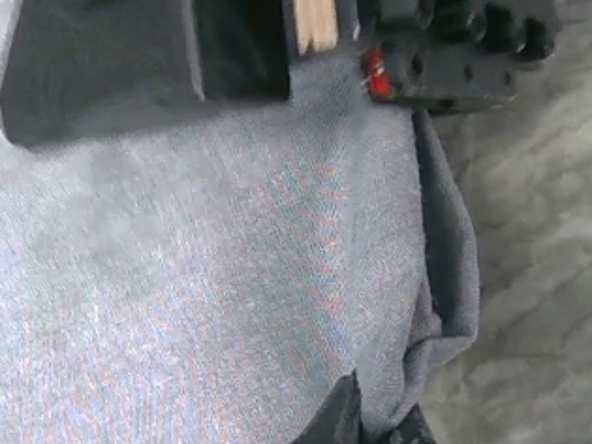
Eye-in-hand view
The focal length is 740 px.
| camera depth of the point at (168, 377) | 0.21 m |
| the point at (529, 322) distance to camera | 0.20 m |
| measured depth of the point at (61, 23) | 0.15 m |
